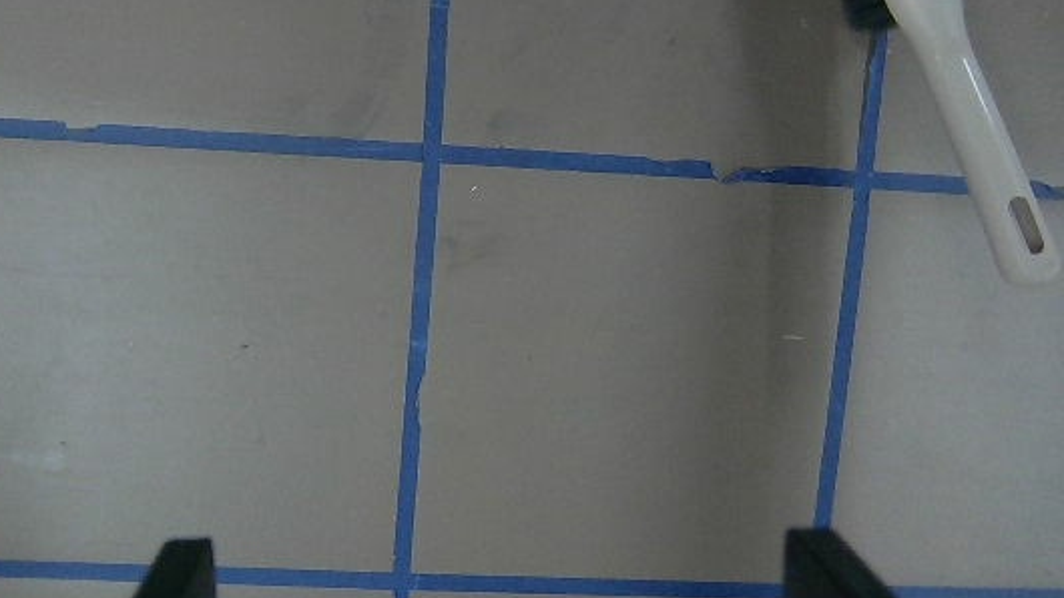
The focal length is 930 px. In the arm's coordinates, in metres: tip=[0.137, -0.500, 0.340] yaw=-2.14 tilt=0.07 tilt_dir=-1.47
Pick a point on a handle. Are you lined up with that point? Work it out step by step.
Handle: pixel (1026, 251)
Where the gripper would land: (416, 293)
Error right in the picture ≈ 0.277 m
Error up in the picture ≈ 0.024 m
Picture right, in the arm's axes = (cos(yaw), sin(yaw)) = (cos(-2.14), sin(-2.14)) = (-0.539, -0.842)
Picture up, in the arm's axes = (-sin(yaw), cos(yaw)) = (0.842, -0.539)
Move = error right * picture right + error up * picture up = 0.277 * (-0.539, -0.842) + 0.024 * (0.842, -0.539) = (-0.129, -0.246) m
Goal = tip + move = (0.137, -0.500) + (-0.129, -0.246) = (0.008, -0.746) m
Length of the move = sqrt((-0.129)^2 + (-0.246)^2) = 0.278 m
Lined up (within 0.02 m)? 0.278 >= 0.02, so no
